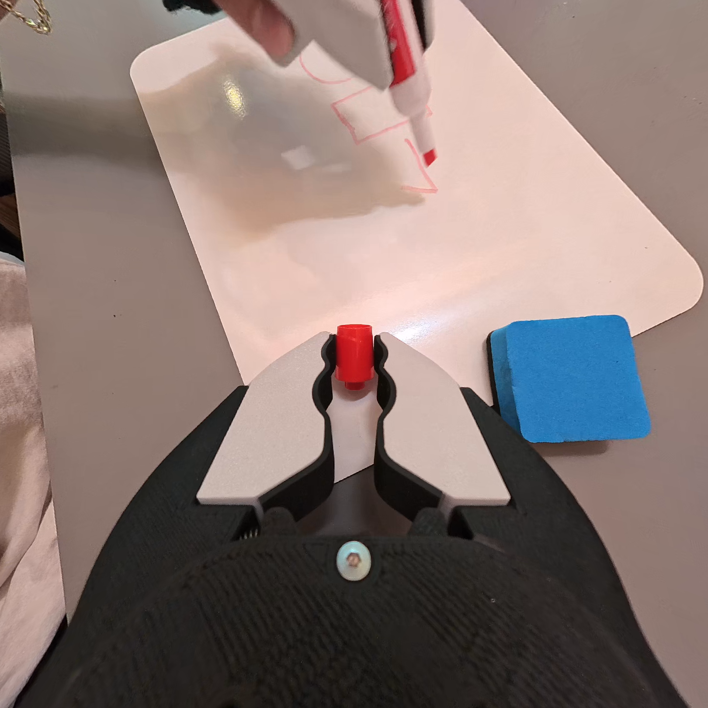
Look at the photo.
The surface at (332, 63) is farther from the camera than the surface at (312, 440) by 12 centimeters.
The distance between the lens and the surface at (82, 509) is 14 centimeters.
The scene depth at the surface at (513, 388) is 12 centimeters.
